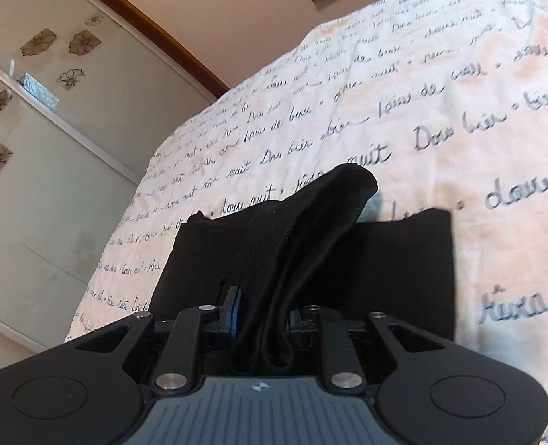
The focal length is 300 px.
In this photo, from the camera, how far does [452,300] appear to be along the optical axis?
0.444 feet

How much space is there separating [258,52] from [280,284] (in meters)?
1.495

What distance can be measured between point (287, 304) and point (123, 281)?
44.4 centimetres

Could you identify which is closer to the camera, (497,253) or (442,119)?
(497,253)

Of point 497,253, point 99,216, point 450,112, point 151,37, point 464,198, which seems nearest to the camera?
point 497,253

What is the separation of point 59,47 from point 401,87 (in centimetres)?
143.7

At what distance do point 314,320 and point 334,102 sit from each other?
29.5 centimetres

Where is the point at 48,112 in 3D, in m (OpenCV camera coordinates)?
(-0.876, -0.434, 0.851)

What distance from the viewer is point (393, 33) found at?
330mm

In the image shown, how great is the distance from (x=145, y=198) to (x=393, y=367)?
0.667 meters

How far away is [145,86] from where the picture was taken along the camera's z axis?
1.238 meters

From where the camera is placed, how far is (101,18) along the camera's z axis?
107.9 centimetres

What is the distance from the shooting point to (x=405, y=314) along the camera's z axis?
0.457 ft

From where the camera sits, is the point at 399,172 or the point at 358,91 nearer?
the point at 399,172

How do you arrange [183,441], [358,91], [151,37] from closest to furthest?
[183,441]
[358,91]
[151,37]

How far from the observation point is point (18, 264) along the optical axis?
69.2cm

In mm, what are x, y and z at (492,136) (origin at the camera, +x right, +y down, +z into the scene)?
(154, -60, 161)

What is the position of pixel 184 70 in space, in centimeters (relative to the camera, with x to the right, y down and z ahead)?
(-49.0, -84.6, 144.2)

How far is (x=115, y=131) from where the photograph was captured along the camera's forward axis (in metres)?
1.081

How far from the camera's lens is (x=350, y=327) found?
86 millimetres

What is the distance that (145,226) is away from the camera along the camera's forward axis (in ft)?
1.748

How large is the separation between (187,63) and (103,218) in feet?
3.218

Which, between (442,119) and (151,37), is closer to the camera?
(442,119)
